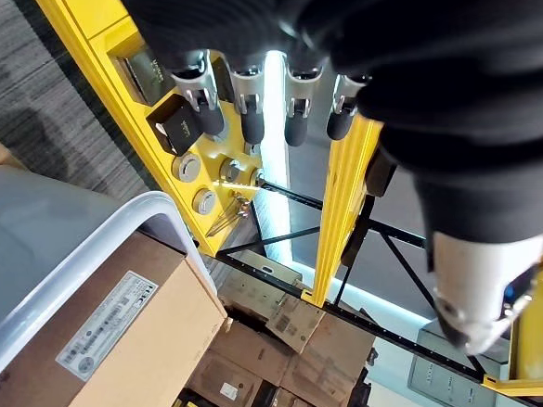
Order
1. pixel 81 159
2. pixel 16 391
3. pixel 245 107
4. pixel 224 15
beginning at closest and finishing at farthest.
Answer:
pixel 224 15
pixel 245 107
pixel 16 391
pixel 81 159

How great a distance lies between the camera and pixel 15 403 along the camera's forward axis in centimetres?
29.2

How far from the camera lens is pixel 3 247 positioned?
1.153 ft

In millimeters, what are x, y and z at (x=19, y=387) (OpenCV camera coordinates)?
(-266, 195, 300)

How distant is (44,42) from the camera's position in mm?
583

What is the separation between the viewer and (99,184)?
786 millimetres

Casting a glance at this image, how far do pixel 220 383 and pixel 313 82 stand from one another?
197.2cm

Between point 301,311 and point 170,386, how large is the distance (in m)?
1.17

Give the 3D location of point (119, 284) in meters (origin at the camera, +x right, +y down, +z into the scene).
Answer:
(-0.192, 0.102, 0.364)

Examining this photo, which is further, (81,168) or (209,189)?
(209,189)

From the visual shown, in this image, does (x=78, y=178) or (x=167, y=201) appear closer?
(x=167, y=201)

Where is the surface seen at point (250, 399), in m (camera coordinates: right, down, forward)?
(-0.126, 1.148, 1.658)

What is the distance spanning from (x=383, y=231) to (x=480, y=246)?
1.05m

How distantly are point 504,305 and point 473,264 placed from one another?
0.02 meters

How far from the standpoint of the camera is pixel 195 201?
87.2 centimetres

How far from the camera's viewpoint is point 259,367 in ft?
5.69

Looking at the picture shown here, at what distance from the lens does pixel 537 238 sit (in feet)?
0.20

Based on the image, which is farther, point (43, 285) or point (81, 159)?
point (81, 159)

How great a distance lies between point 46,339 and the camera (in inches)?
12.82

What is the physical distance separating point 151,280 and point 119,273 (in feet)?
0.14

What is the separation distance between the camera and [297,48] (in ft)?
0.24

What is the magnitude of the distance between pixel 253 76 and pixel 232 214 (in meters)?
0.99

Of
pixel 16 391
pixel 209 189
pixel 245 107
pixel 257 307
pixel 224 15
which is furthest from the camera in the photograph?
pixel 257 307
